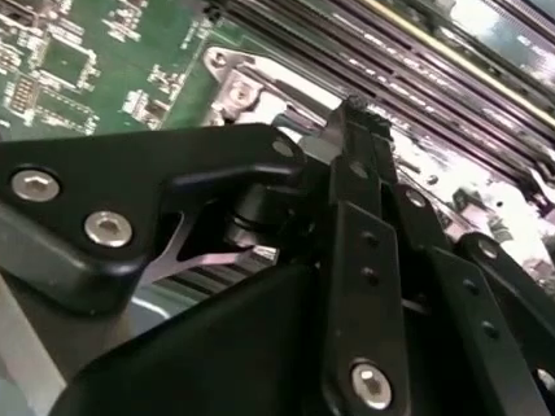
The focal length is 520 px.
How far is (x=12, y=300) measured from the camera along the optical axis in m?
0.073

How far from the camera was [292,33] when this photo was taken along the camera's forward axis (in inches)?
6.56

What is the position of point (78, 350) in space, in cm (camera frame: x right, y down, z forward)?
(-2.6, 1.8, 7.0)

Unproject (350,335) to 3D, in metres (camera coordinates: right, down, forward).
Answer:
(0.010, 0.017, 0.070)

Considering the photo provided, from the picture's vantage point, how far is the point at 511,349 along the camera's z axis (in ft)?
0.260

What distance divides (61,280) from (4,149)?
0.075ft

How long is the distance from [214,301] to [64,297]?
2.0 cm

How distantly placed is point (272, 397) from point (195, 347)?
12 mm

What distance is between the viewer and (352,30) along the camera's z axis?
164mm

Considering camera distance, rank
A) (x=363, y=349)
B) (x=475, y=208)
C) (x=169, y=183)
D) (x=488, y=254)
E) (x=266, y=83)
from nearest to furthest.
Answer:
(x=363, y=349) < (x=169, y=183) < (x=488, y=254) < (x=266, y=83) < (x=475, y=208)

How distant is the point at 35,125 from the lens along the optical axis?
19.8cm

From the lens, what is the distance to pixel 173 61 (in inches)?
7.03

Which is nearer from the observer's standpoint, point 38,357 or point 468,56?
point 38,357

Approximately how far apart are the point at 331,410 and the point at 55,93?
6.64 inches

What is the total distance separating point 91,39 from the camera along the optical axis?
17.6 cm

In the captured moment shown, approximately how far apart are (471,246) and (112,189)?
7.7 centimetres

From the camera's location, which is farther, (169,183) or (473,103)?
(473,103)

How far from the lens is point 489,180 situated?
19.9 cm

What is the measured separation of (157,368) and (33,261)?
0.078 feet

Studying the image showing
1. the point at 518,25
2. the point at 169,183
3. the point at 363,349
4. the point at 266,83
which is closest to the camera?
the point at 363,349

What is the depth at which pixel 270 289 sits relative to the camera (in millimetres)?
82

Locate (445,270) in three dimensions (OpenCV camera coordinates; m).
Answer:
(0.030, 0.011, 0.092)
